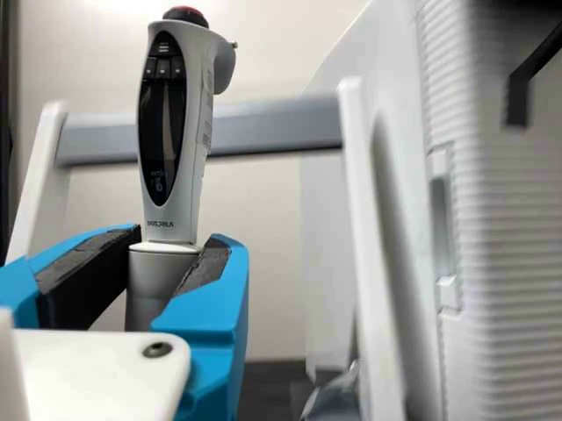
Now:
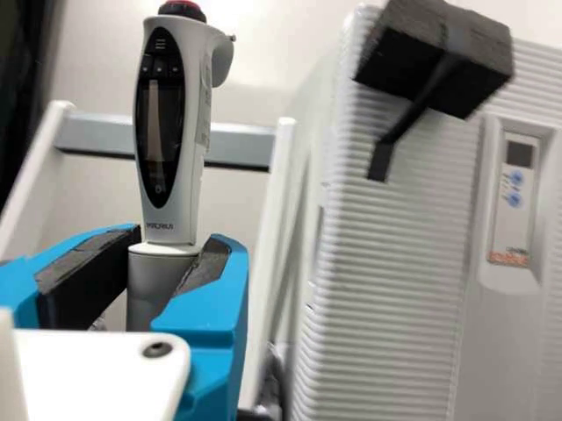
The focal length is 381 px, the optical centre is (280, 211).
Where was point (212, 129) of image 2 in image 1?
[258, 110]
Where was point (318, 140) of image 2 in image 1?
[398, 101]
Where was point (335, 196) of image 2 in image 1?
[467, 157]
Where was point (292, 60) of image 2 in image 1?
[278, 51]
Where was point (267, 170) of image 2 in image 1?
[337, 149]
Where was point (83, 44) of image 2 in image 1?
[46, 66]
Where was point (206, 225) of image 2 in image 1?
hidden
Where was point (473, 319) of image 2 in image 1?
out of view
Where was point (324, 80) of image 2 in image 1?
[390, 26]
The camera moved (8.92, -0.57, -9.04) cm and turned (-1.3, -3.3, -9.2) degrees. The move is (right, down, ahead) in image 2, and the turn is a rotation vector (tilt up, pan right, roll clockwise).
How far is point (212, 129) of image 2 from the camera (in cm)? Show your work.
Match in image 1: (258, 110)
Lens distortion: small
Without the rotation = (258, 110) rotated by (1.3, 3.3, 9.2) degrees = (297, 100)
Shift in x = 297 - 212 = 85 px
Pixels from centre = 297 - 280 = 17 px
Depth = (focal length * move right - pixels from centre * move ahead) / shift = (381 * 8.92 - 17 * (-9.04)) / 85 = (3398.52 - (-153.68)) / 85 = 3552.2 / 85 = 41.8 cm
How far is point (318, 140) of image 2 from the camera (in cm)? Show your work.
Match in image 1: (398, 101)
Lens distortion: small
Without the rotation = (398, 101) rotated by (1.3, 3.3, 9.2) degrees = (441, 112)
Shift in x = 441 - 318 = 123 px
Pixels from centre = 441 - 280 = 161 px
Depth = (focal length * move right - pixels from centre * move ahead) / shift = (381 * 8.92 - 161 * (-9.04)) / 123 = (3398.52 - (-1455.44)) / 123 = 4853.96 / 123 = 39.5 cm
